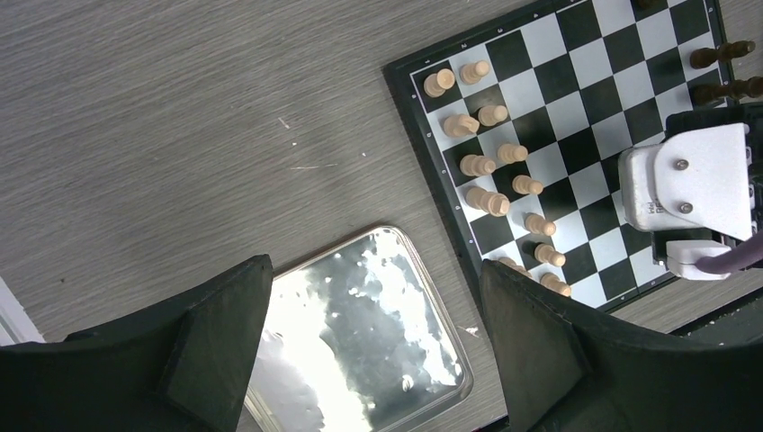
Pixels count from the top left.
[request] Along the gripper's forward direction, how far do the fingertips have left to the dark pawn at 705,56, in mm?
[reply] 224 millimeters
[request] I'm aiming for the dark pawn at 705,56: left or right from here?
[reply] right
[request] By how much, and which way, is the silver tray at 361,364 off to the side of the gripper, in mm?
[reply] 15 millimeters left
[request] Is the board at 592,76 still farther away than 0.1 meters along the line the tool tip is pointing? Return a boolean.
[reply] true
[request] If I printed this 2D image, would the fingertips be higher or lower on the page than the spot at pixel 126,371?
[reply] higher
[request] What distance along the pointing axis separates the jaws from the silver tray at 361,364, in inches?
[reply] 1.6 inches
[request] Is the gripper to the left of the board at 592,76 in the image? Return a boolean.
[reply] true
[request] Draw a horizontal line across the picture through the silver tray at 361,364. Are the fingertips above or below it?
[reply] above
